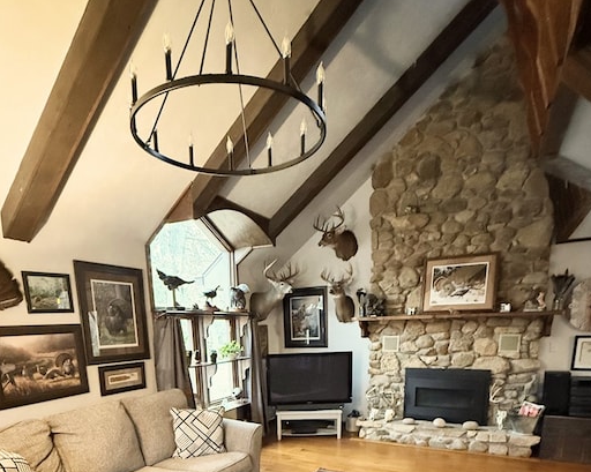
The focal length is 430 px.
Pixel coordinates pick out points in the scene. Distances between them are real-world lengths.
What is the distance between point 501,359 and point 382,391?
1.45 meters

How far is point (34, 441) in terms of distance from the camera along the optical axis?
2.77 meters

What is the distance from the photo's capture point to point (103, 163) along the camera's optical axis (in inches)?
121

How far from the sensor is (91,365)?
11.5 feet

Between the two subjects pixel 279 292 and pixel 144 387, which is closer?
pixel 144 387

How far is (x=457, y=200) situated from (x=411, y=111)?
1.23 m

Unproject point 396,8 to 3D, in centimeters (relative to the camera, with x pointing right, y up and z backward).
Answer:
(83, 189, -351)

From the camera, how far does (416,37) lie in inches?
156

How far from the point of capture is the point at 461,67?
17.3ft

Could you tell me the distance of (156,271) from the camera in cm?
437

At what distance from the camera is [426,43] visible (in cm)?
414

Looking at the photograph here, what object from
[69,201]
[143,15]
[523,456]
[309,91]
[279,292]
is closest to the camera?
[143,15]

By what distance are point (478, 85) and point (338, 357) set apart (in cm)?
377

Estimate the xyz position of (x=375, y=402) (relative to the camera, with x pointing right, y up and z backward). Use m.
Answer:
(1.00, -2.09, -5.55)

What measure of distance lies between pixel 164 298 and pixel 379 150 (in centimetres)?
323

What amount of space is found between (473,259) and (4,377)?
477 cm

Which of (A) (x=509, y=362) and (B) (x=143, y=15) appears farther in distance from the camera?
(A) (x=509, y=362)

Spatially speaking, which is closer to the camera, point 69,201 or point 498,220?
point 69,201

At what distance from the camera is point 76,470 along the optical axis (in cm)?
288

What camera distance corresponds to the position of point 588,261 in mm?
4899

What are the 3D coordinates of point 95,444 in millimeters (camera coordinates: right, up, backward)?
(-1421, -1476, -3018)

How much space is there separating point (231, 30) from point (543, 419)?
5.08 meters

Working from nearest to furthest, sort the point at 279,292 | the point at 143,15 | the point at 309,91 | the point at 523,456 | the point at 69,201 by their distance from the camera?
the point at 143,15 < the point at 69,201 < the point at 309,91 < the point at 523,456 < the point at 279,292
